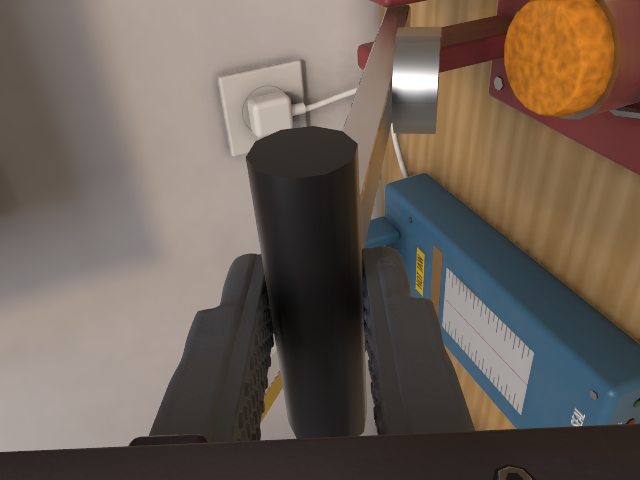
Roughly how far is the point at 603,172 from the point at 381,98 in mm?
211

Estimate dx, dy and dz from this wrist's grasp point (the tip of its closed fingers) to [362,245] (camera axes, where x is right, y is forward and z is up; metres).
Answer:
(0.014, 0.015, 0.010)

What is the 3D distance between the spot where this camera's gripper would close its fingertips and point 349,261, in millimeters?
33

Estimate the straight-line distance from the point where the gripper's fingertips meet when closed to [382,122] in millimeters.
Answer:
81

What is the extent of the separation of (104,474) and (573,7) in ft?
0.879

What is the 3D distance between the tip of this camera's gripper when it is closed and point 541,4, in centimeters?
19.1

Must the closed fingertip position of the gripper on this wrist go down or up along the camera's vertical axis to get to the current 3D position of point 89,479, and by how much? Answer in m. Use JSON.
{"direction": "down", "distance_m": 0.018}

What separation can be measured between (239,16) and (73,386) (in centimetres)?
45.1

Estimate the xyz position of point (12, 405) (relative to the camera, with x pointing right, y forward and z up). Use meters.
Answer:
(-0.344, 0.653, -0.185)

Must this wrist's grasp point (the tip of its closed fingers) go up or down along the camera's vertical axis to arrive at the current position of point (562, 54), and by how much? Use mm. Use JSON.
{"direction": "up", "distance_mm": 97}

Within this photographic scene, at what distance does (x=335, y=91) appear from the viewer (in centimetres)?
61.0

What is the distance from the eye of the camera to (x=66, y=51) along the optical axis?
1.603 ft

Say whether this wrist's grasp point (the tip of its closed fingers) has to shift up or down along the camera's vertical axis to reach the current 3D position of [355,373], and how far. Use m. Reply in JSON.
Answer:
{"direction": "down", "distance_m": 0.024}

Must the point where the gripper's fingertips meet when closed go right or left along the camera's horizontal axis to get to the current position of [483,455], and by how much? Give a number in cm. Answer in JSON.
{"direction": "right", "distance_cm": 2.0}

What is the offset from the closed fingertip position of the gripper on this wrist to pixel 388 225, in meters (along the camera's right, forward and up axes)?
(0.067, 0.404, 0.026)

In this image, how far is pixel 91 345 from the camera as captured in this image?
65.4cm

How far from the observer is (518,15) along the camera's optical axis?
286 millimetres

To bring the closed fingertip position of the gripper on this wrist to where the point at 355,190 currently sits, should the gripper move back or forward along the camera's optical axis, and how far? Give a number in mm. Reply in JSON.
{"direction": "back", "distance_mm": 38}

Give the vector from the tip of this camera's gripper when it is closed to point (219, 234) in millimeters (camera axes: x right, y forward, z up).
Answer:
(-111, 482, 18)

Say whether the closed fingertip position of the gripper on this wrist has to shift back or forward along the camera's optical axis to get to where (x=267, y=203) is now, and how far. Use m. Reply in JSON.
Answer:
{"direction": "back", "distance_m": 0.042}
